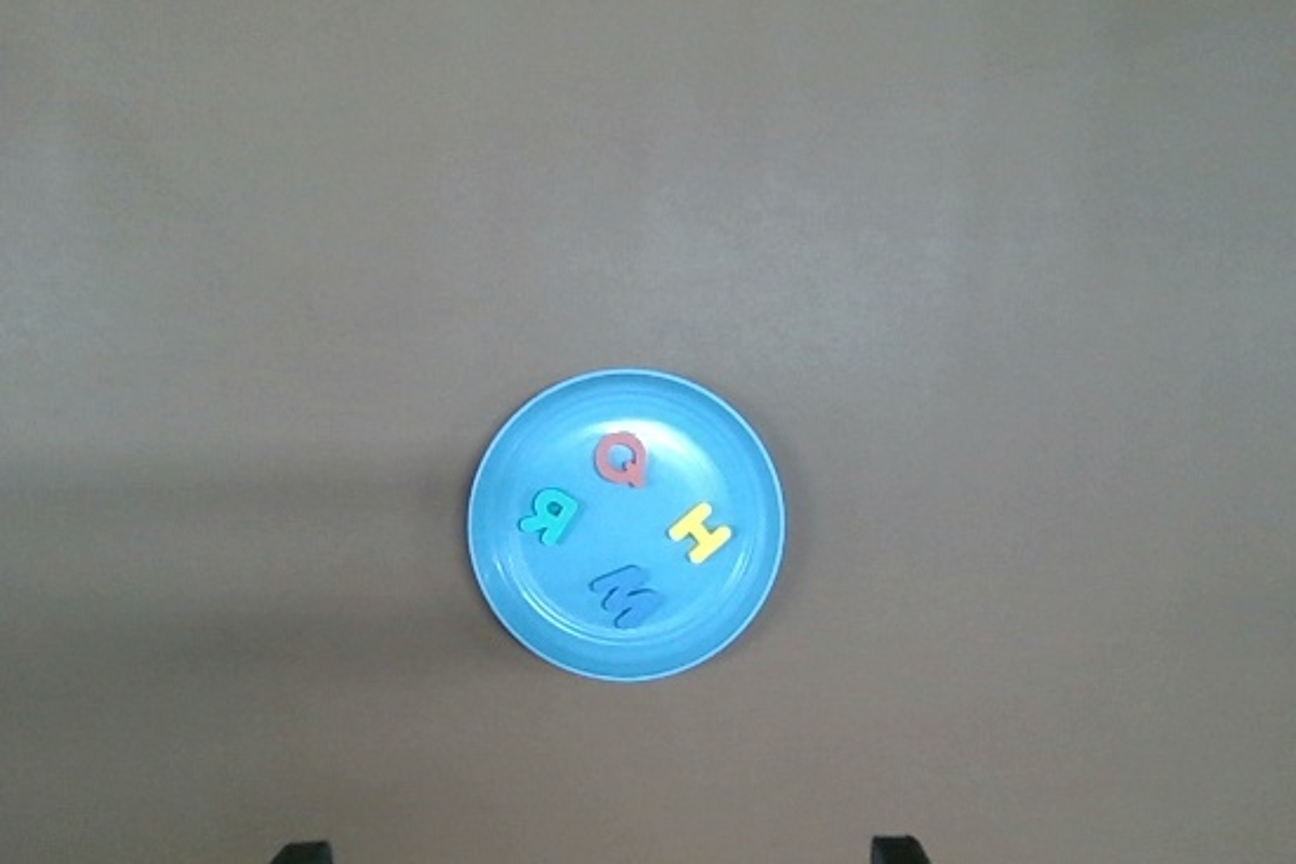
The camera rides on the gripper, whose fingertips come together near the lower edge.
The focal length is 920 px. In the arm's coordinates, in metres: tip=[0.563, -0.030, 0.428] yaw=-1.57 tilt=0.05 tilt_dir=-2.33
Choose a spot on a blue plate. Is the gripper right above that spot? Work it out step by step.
Blue plate: at (625, 526)
Spot straight below the gripper: (616, 512)
Gap right in the picture: about 0.006 m
Gap up in the picture: about -0.009 m
Picture right, in the arm's axes = (cos(yaw), sin(yaw)) = (cos(-1.57), sin(-1.57)) = (0.001, -1.000)
Picture up, in the arm's axes = (-sin(yaw), cos(yaw)) = (1.000, 0.001)
Move = gap right * picture right + gap up * picture up = 0.006 * (0.001, -1.000) + (-0.009) * (1.000, 0.001) = (-0.009, -0.006) m
New position = tip + move = (0.563, -0.030) + (-0.009, -0.006) = (0.554, -0.036) m
Distance to move = sqrt((-0.009)^2 + (-0.006)^2) = 0.011 m
Lined up (within 0.02 m)? 0.011 < 0.02, so yes
